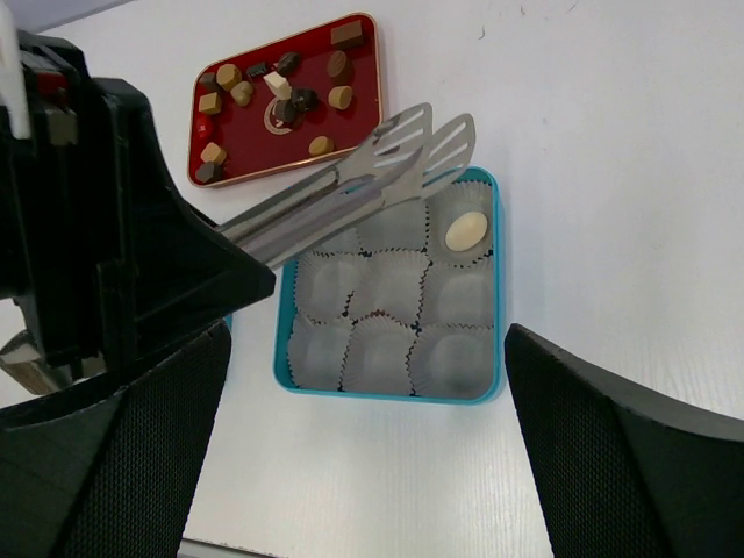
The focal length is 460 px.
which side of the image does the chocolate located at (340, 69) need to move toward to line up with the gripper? Right
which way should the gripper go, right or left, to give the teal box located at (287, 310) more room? Right
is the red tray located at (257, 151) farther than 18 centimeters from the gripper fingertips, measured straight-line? Yes
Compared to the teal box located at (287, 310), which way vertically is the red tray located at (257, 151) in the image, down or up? Up
